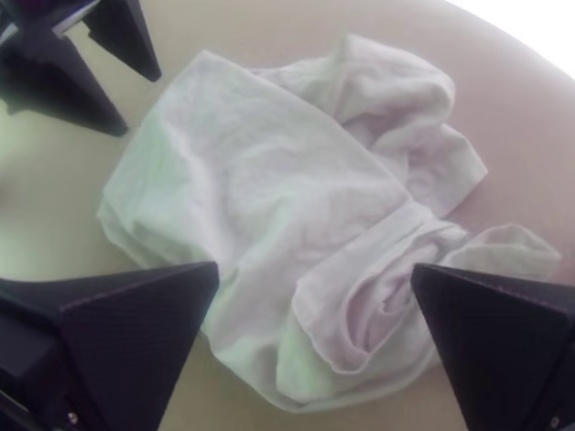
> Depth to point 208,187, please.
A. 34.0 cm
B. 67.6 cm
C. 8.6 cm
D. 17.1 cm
D
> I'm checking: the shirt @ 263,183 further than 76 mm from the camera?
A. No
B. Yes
B
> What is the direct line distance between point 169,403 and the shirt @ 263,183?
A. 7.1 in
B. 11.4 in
A
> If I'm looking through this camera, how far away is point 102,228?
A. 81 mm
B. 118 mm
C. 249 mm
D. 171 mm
C
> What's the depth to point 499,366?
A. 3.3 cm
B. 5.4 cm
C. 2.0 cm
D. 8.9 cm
B
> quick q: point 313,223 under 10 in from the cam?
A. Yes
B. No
A
